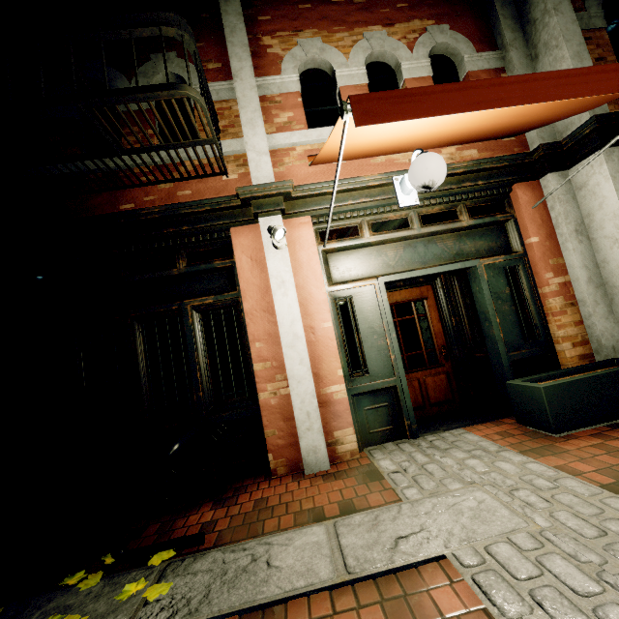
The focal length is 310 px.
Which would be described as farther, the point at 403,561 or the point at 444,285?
the point at 444,285

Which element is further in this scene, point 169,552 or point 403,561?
point 169,552

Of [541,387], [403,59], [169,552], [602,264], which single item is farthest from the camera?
[403,59]

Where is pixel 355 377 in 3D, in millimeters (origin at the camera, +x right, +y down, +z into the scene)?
(598, 887, 4027)

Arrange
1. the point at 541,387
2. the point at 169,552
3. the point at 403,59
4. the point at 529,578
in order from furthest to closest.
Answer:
the point at 403,59
the point at 541,387
the point at 169,552
the point at 529,578

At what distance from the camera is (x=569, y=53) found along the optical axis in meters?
4.00

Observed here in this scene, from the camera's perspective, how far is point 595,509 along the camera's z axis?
1974 millimetres

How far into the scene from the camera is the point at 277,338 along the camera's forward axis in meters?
3.83

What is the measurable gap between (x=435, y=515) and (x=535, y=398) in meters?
1.87

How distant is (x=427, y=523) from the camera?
7.09 ft

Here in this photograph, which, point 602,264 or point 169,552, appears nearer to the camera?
point 169,552

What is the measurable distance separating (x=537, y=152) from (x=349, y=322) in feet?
11.2

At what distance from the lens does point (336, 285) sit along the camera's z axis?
162 inches

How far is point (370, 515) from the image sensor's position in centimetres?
240

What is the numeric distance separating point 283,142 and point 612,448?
15.8 ft

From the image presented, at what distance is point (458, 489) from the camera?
2.51m

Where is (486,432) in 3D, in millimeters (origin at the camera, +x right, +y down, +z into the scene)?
(2107, 1464, 3674)

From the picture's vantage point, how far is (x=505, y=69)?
182 inches

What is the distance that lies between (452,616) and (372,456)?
2.09 metres

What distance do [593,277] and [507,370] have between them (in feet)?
5.49

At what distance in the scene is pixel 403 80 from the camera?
14.8 feet

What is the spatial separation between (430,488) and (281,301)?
2393 mm

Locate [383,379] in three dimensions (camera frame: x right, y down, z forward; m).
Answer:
(0.96, 0.91, 4.00)
